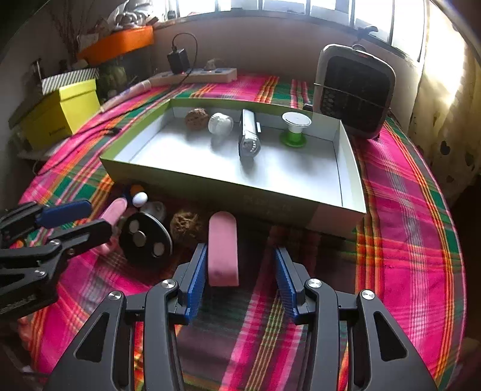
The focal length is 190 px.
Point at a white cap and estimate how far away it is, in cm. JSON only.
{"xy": [221, 124], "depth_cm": 20.0}
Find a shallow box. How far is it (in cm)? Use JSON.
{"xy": [234, 192], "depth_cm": 12.6}
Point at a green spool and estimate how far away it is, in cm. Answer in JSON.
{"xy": [294, 128], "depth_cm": 18.9}
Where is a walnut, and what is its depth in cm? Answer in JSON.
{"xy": [196, 118], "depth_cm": 21.2}
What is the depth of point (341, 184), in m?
0.164
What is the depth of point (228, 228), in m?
0.114
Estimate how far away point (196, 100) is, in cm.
22.6
